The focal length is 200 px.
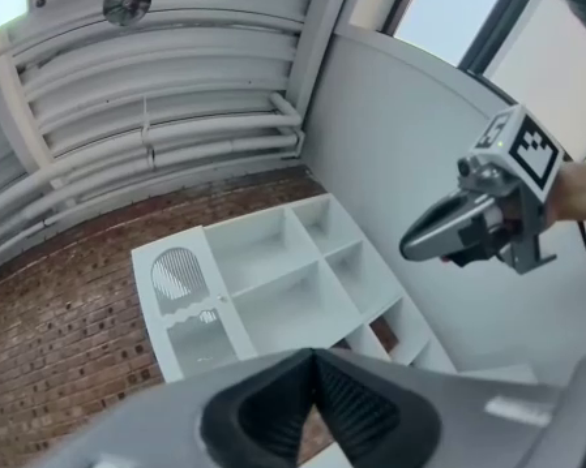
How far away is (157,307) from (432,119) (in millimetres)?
1482

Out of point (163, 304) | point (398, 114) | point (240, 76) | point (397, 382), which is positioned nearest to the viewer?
point (397, 382)

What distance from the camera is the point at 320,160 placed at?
5.286ft

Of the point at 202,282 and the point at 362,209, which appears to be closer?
the point at 202,282

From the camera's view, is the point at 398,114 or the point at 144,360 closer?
the point at 144,360

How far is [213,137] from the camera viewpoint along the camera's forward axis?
125.2 centimetres

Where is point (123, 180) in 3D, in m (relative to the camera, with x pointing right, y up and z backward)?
(-1.089, 0.367, -1.043)

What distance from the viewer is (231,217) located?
1304 millimetres

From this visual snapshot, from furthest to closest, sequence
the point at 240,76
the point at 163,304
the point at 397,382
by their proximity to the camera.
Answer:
the point at 240,76
the point at 163,304
the point at 397,382

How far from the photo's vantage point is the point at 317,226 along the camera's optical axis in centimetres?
126.5

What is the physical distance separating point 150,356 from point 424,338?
4.586 feet

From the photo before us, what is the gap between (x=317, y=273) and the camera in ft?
3.063

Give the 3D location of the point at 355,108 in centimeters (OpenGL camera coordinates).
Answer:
(40.8, 84.7, -118.2)

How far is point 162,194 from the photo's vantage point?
1304 mm

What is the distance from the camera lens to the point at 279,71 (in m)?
1.358

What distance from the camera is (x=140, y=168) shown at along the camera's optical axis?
1016 mm

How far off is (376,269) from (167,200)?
1449mm

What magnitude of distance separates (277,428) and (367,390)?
0.165ft

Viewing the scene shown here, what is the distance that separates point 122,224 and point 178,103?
93.3cm

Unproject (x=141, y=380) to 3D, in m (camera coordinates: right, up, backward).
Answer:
(-0.724, -0.666, -0.647)

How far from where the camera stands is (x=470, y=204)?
0.534 feet

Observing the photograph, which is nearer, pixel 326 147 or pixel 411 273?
pixel 411 273

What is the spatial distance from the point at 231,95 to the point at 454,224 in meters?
1.717
